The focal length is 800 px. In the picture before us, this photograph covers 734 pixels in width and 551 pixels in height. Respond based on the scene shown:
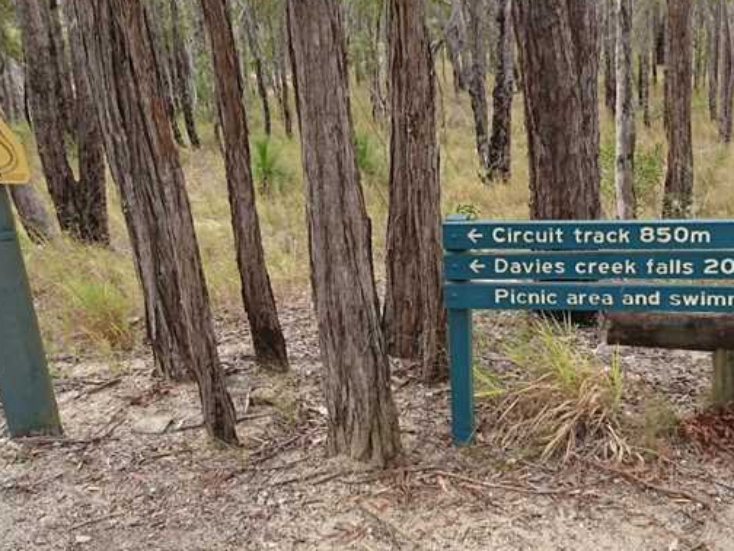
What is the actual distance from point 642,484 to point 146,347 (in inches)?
135

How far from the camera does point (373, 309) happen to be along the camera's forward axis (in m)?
3.56

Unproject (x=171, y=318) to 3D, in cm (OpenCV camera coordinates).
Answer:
(-107, 24, 458)

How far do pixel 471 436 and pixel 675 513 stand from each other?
40.1 inches

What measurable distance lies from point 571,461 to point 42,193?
987 cm

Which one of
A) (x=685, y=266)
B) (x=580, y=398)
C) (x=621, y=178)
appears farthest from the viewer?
(x=621, y=178)

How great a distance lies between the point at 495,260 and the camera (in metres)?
3.58

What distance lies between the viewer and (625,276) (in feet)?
11.1

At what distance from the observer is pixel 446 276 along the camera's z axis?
12.0 feet

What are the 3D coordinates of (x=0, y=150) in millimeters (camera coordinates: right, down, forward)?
(-1661, -572, 3882)

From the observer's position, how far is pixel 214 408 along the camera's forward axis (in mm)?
4008

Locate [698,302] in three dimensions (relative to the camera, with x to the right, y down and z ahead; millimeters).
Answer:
(1392, 115, 3245)

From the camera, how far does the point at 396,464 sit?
12.3 feet

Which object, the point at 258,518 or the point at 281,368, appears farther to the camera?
the point at 281,368

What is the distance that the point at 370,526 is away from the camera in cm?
340

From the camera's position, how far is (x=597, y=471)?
3.61 meters

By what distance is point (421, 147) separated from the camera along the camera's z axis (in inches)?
164

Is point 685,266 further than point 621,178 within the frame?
No

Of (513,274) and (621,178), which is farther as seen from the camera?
(621,178)

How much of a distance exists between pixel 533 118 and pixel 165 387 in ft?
9.25

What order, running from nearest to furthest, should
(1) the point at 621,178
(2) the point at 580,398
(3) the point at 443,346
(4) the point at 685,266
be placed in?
(4) the point at 685,266 → (2) the point at 580,398 → (3) the point at 443,346 → (1) the point at 621,178

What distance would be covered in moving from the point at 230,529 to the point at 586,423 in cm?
171

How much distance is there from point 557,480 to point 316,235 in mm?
1540
